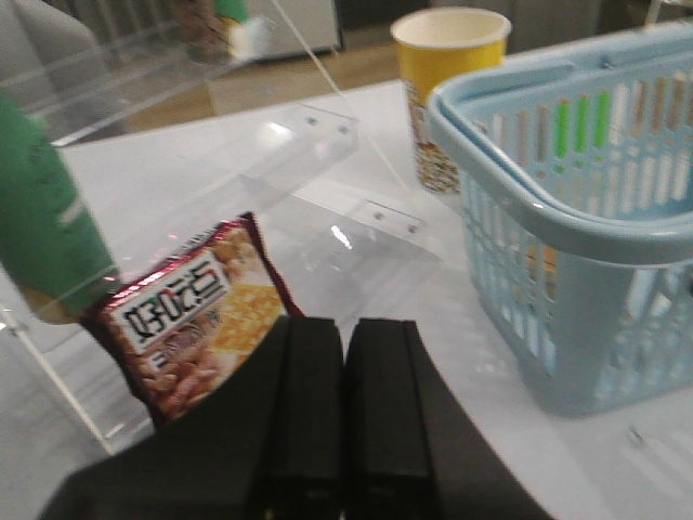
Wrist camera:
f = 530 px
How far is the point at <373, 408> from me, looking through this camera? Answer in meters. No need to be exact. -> 0.08
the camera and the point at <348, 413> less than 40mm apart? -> no
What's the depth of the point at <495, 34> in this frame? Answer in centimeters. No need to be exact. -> 53
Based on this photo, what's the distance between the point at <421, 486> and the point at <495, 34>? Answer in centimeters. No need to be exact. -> 54
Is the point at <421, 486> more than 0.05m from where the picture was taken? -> yes
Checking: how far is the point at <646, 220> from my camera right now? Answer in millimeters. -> 532
